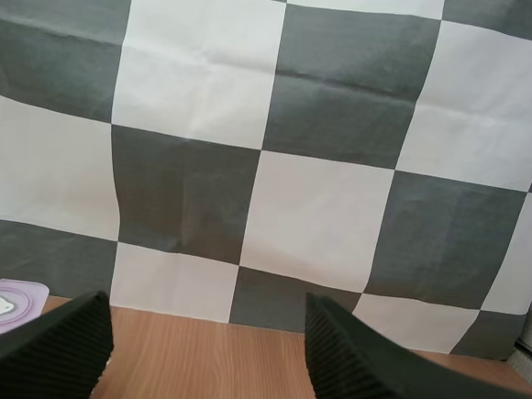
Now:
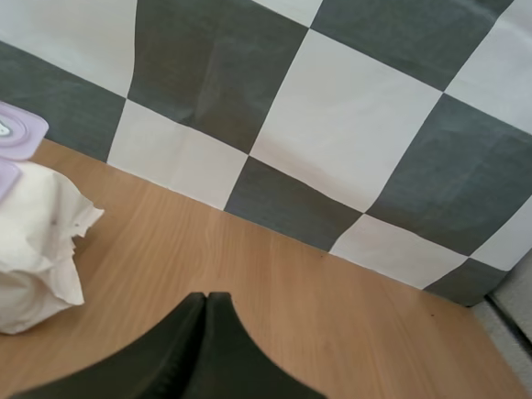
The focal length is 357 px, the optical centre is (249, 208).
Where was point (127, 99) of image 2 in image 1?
[118, 242]
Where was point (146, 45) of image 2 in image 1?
[126, 194]
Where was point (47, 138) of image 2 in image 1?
[51, 295]
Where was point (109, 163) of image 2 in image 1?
[111, 304]
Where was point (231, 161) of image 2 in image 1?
[224, 275]
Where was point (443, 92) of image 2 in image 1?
[394, 169]
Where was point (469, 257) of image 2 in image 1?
[480, 310]
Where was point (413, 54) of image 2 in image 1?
[356, 147]
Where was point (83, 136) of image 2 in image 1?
[84, 284]
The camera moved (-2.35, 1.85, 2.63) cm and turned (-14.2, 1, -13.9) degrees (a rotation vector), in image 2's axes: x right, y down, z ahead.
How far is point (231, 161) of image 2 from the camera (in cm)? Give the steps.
In image 1: (224, 275)
Lens distortion: small
Without the rotation = (224, 275) rotated by (14.2, -1, 13.9) degrees = (214, 178)
Shift in x = 214 − 231 = -17 px
Pixels from centre = 214 − 249 = -35 px
Depth = (focal length × move right − pixels from centre × move ahead) ÷ shift = (357 × (-2.35) − (-35) × 2.63) ÷ (-17) = (-838.95 − (-92.05)) ÷ (-17) = -746.9 ÷ (-17) = 43.9 cm
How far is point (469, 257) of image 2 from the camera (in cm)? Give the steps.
In image 1: (480, 310)
Lens distortion: small
Without the rotation = (480, 310) rotated by (14.2, -1, 13.9) degrees = (440, 267)
Shift in x = 440 − 469 = -29 px
Pixels from centre = 440 − 249 = 191 px
Depth = (focal length × move right − pixels from centre × move ahead) ÷ shift = (357 × (-2.35) − 191 × 2.63) ÷ (-29) = (-838.95 − 502.33) ÷ (-29) = -1341.28 ÷ (-29) = 46.3 cm
